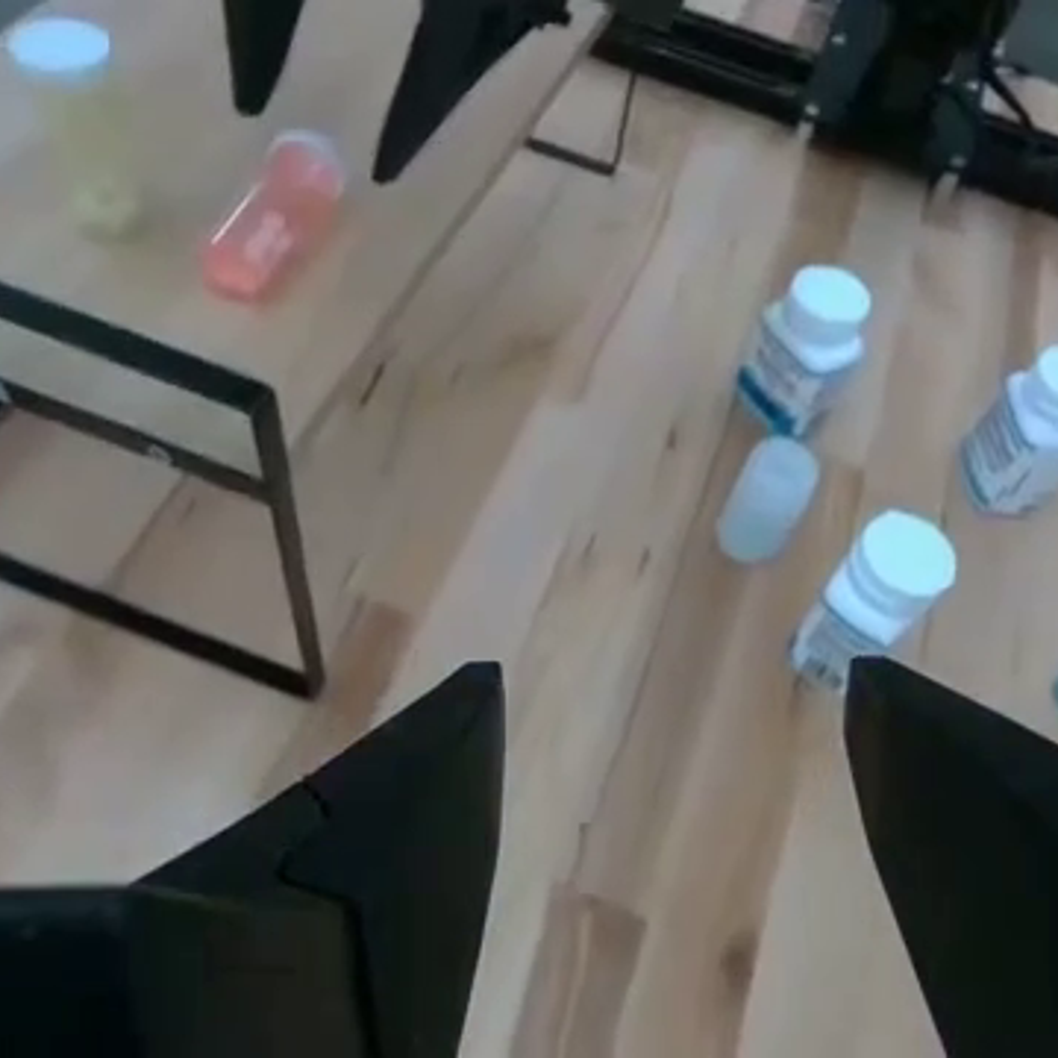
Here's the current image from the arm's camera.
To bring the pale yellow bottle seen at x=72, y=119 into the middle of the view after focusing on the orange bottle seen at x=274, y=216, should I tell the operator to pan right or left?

left

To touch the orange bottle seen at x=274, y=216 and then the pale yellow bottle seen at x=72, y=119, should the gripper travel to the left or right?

left

